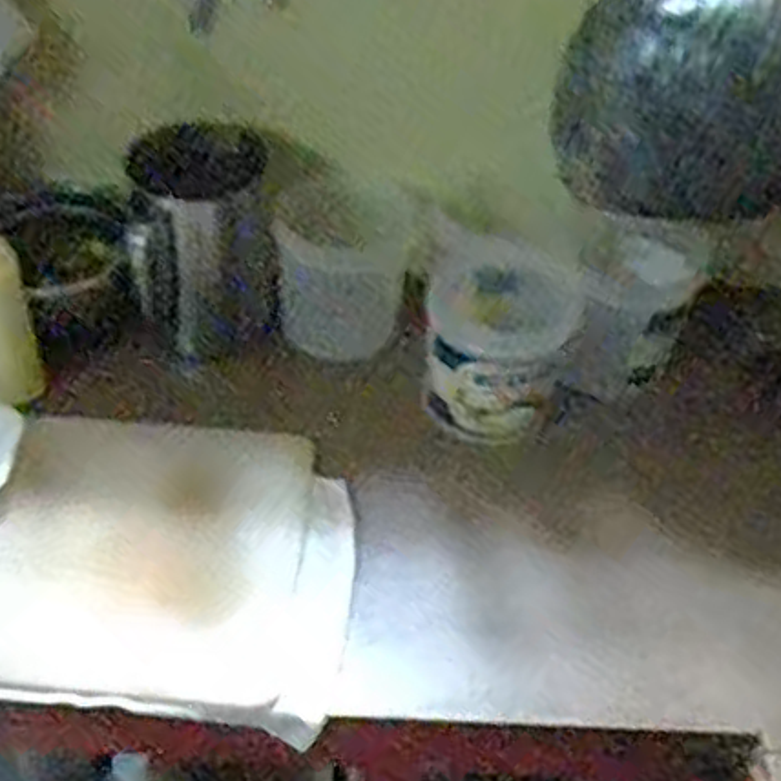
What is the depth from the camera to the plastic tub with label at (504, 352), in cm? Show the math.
Edges: (497, 239), (497, 443)
Actual span across the view ≈ 16.5 cm
Span in the image = 443 - 239 = 204 px
Focal length ≈ 1120 px
Distance = focal length * actual span / span in the image = 1120 * 16.5 / 204 = 90.6 cm
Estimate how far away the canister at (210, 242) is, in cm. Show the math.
Edges: (190, 122), (204, 363)
Actual span across the view ≈ 20.8 cm
Span in the image = sqrt((204 - 190)^2 + (363 - 122)^2) = 241 px
Distance = focal length * actual span / span in the image = 1120 * 20.8 / 241 = 96.7 cm
